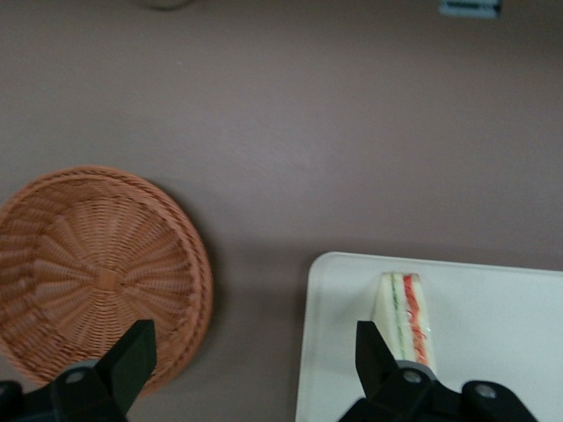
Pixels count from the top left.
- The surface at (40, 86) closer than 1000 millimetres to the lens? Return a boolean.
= True
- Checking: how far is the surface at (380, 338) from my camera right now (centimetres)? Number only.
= 12.8
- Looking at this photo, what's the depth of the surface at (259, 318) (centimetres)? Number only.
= 46.1
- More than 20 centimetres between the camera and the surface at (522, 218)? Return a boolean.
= True
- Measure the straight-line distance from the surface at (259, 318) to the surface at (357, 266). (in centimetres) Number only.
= 15.0
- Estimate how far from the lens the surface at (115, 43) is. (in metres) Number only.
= 0.448
